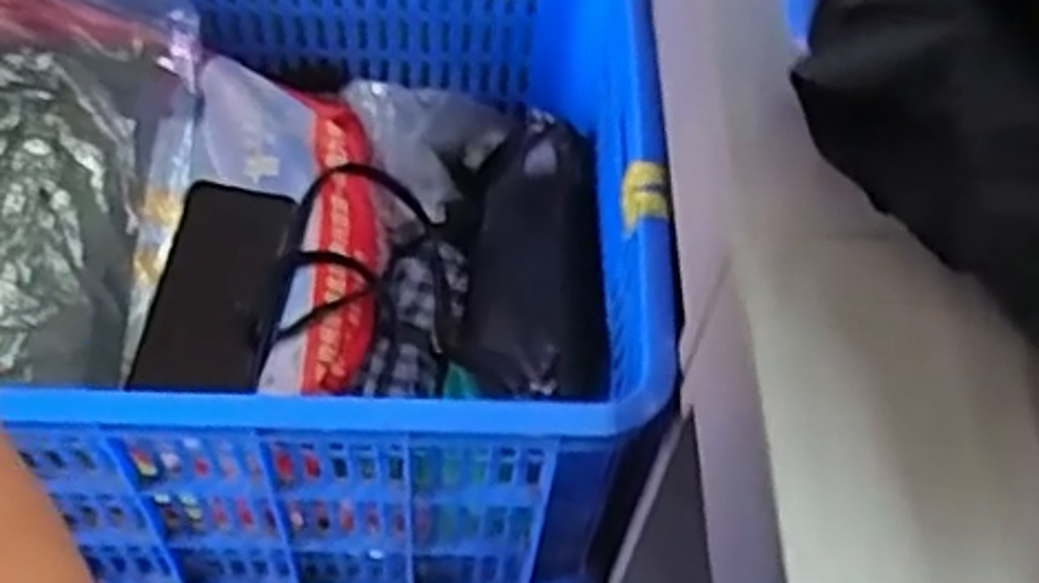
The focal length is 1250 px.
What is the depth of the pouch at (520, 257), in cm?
90.6
